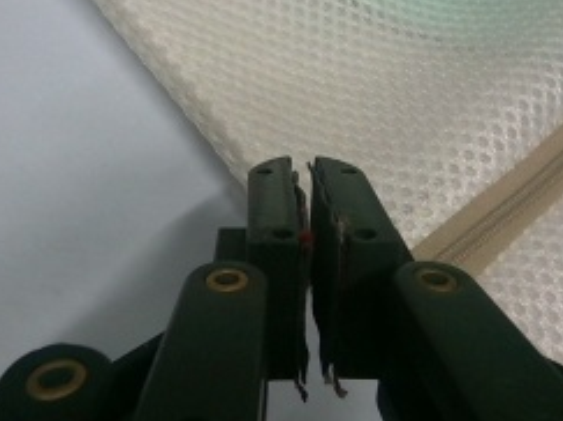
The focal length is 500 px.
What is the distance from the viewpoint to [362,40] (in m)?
0.15

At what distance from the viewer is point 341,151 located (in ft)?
0.40

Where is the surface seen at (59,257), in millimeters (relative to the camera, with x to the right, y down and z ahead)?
(-50, 11, 111)

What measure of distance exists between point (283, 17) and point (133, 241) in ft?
0.27

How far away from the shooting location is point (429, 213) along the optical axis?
0.12 meters

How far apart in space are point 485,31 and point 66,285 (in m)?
0.14

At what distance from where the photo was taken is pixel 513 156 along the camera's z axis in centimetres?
13.1

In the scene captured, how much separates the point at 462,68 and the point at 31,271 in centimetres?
13.1

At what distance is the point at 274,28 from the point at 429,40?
4.9 cm

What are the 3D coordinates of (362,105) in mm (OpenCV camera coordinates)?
(22, -29, 138)

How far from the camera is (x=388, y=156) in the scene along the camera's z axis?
0.12 metres

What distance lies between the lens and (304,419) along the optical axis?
4.36 inches

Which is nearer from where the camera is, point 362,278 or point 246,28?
point 362,278

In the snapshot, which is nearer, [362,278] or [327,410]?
[362,278]

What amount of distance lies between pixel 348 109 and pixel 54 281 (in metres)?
0.09

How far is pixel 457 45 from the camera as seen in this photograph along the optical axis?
0.515 ft

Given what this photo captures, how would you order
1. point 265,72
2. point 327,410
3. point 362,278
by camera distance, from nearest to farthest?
point 362,278, point 327,410, point 265,72

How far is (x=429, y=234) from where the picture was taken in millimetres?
113

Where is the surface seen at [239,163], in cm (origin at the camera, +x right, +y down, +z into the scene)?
(-1.0, -1.1, 11.7)

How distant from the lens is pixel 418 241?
0.365 feet

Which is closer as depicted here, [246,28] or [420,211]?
[420,211]

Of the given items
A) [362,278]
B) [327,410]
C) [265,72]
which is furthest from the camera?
[265,72]

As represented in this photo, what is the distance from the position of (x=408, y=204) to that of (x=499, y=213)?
0.94 inches
